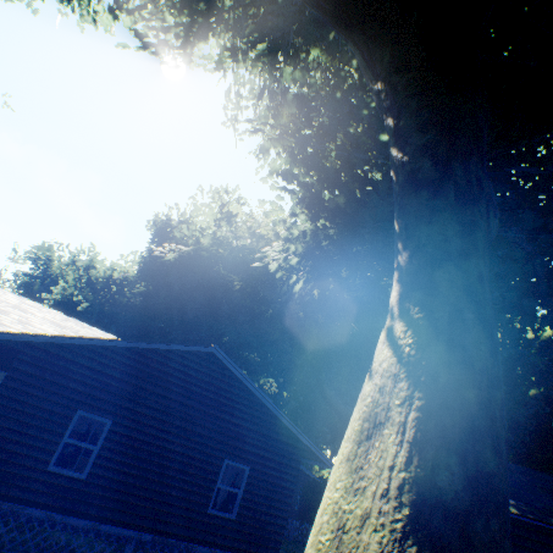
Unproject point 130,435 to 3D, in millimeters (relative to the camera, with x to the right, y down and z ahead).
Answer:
(-4408, 4773, 12200)

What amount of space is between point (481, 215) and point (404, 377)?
3990 millimetres

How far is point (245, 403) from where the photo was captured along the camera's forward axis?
47.4ft

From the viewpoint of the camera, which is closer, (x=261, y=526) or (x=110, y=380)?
(x=110, y=380)

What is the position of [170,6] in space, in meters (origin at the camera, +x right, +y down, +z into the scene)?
(-4.16, -10.67, 15.12)

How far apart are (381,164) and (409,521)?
17384 mm

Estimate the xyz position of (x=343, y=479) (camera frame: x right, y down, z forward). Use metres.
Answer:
(1.08, 3.19, 6.29)

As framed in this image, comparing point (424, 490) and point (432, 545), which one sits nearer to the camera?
point (432, 545)

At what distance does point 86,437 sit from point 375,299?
53.9 ft

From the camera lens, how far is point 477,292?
6.89 m

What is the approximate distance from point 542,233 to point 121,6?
18000 millimetres

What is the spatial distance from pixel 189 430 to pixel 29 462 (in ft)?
14.4

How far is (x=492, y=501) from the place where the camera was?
5384 millimetres

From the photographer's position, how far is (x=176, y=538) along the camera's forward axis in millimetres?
12246

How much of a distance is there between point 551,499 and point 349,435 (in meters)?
10.4

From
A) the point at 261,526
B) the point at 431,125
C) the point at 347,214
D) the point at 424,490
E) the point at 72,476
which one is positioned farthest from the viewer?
the point at 347,214

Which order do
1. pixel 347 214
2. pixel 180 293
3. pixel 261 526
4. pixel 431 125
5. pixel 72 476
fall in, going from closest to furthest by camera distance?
pixel 431 125
pixel 72 476
pixel 261 526
pixel 347 214
pixel 180 293

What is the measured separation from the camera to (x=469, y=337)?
6.28 metres

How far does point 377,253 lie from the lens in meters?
18.6

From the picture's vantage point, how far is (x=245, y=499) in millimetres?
13647

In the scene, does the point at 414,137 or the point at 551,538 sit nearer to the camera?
the point at 414,137

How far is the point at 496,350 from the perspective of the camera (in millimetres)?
6512

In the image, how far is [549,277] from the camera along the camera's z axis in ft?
49.9
